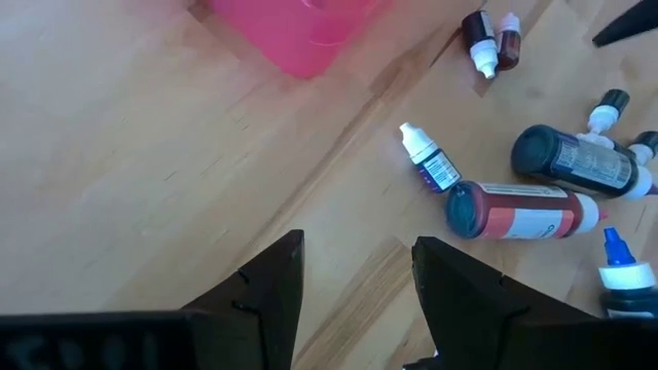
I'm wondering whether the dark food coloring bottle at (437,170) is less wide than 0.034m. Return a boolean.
true
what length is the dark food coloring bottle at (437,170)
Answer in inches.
1.9in
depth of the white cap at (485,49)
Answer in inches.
9.3in
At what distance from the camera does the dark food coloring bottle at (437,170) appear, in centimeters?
19.6cm
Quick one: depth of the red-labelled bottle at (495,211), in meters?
0.182m
